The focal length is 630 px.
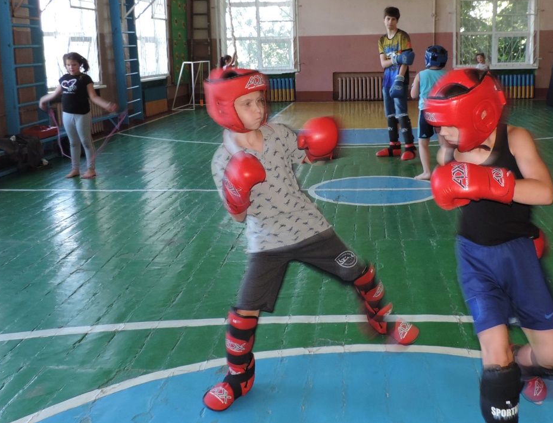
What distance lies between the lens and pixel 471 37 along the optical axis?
15.0m

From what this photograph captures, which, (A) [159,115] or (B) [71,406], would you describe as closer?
(B) [71,406]

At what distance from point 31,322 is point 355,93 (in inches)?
517

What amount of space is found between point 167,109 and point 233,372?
41.0 ft

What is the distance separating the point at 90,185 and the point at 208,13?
10.0 meters

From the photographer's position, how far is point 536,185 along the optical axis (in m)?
1.91

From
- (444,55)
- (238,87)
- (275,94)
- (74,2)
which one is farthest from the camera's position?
(275,94)

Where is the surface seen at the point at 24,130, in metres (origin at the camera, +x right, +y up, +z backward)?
(-3.28, 1.05, -8.28)

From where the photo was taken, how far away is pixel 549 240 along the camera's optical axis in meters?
4.31

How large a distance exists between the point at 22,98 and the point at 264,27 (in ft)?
27.0

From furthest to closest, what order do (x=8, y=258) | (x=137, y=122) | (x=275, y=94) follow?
(x=275, y=94), (x=137, y=122), (x=8, y=258)

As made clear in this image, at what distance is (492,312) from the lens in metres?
1.93

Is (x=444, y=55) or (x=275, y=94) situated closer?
(x=444, y=55)

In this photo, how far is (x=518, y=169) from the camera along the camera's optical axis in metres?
2.01

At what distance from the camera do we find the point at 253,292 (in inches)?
93.8

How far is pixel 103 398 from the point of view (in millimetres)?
2499

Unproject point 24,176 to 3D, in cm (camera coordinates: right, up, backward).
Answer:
(-292, 40, -735)

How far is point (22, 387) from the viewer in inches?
103

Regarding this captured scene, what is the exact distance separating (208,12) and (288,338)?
1392 centimetres

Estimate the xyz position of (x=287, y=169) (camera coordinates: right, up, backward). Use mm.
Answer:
(41, 162, -2439)

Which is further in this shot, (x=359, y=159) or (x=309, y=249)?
(x=359, y=159)

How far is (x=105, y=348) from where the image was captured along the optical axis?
296 cm

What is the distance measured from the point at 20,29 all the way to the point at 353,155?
4.75 metres
